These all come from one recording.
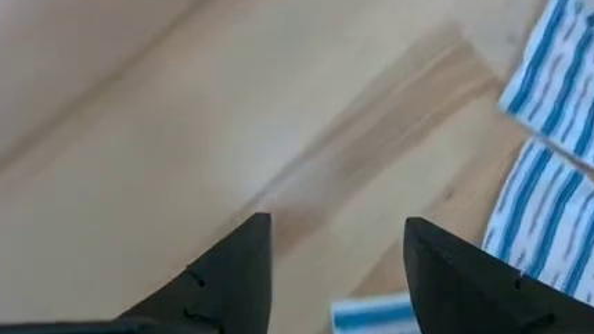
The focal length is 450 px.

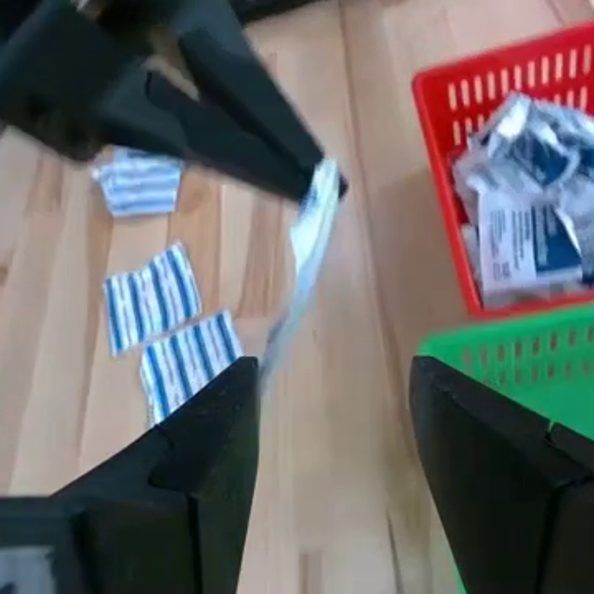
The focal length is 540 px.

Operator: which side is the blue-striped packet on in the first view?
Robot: Right.
